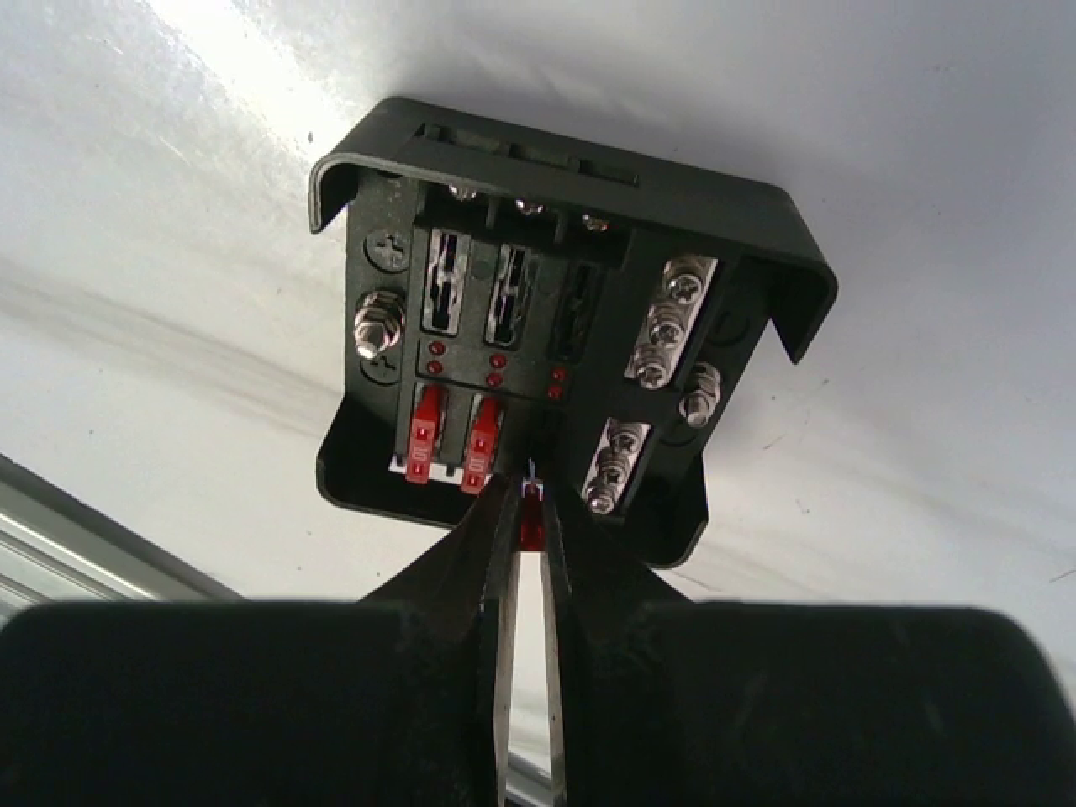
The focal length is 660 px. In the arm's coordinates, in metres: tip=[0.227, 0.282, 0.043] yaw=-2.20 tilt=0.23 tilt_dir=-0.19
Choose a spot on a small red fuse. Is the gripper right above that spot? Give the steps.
Small red fuse: pixel (427, 416)
Where the gripper would land: (517, 487)
Error right in the image ≈ -0.019 m
Error up in the image ≈ 0.019 m
Image right, in the arm's axes = (cos(yaw), sin(yaw)) = (cos(-2.20), sin(-2.20)) = (-0.589, -0.808)
Image up, in the arm's axes = (-sin(yaw), cos(yaw)) = (0.808, -0.589)
Move = error right × image right + error up × image up = -0.019 × (-0.589, -0.808) + 0.019 × (0.808, -0.589) = (0.027, 0.004) m
Target = tip + move = (0.227, 0.282) + (0.027, 0.004) = (0.254, 0.286) m
Distance to move = √(0.027² + 0.004²) = 0.027 m
Lined up (within 0.02 m)? 0.027 ≥ 0.02, so no
